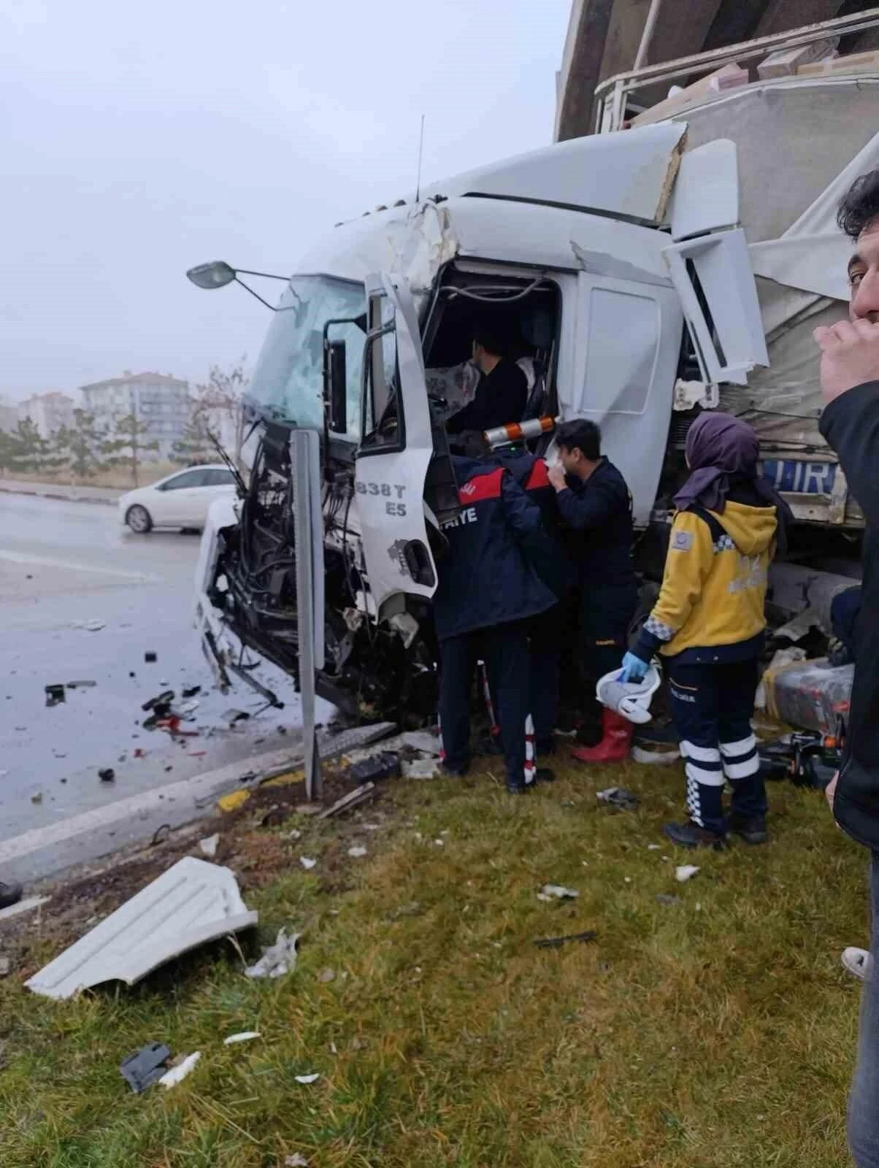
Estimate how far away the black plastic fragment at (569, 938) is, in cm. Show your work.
Endpoints: (535, 945), (596, 935)
Actual span ~ 21.4 cm
Span in pixels = sqrt((596 - 535)**2 + (945 - 935)**2) = 62 px
Focal length ~ 820 px
Depth = focal length * actual span / span in pixels = 820 * 21.4 / 62 = 283.0 cm
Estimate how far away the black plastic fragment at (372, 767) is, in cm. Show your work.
Endpoints: (350, 776), (400, 759)
Actual span ~ 27.4 cm
Span in pixels = sqrt((400 - 350)**2 + (776 - 759)**2) = 53 px
Depth = focal length * actual span / span in pixels = 820 * 27.4 / 53 = 423.9 cm
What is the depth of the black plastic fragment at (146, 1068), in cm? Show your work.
Endpoints: (124, 1080), (170, 1051)
Actual span ~ 15.8 cm
Span in pixels = sqrt((170 - 124)**2 + (1080 - 1051)**2) = 54 px
Depth = focal length * actual span / span in pixels = 820 * 15.8 / 54 = 239.9 cm
